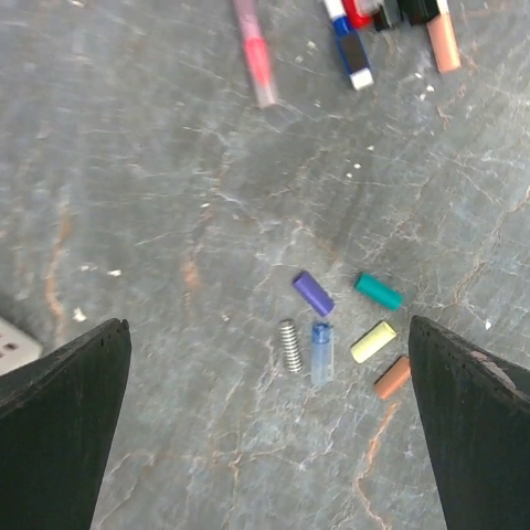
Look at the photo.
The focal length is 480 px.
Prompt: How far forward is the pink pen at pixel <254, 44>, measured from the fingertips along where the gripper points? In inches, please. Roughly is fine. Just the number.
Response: 8

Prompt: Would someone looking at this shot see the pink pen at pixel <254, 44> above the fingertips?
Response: yes

